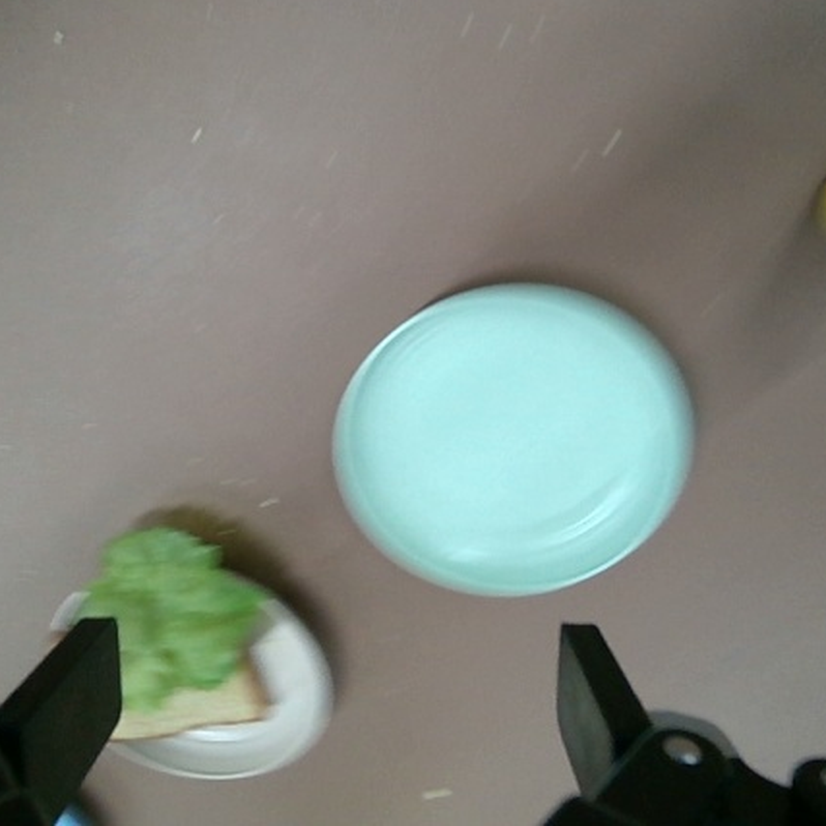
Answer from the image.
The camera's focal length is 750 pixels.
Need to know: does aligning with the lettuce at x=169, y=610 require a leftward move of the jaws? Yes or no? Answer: Yes.
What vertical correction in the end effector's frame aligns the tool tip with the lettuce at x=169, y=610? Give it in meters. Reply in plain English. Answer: The up/down offset of the lettuce at x=169, y=610 from the tool axis, in the end effector's frame, is 0.140 meters down.
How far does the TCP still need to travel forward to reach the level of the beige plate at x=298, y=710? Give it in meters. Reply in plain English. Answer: Looking down the gripper's axis, the fingertips are behind the beige plate at x=298, y=710 by 0.357 meters.
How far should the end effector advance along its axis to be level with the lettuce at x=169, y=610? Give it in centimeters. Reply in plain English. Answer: Counting only the direction the gripper points, the lettuce at x=169, y=610 is ahead of the jaw tips by 31.7 centimeters.
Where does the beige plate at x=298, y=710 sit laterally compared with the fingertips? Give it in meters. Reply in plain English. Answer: The lateral shift required before the jaws line up with the beige plate at x=298, y=710 is 0.057 meters left.
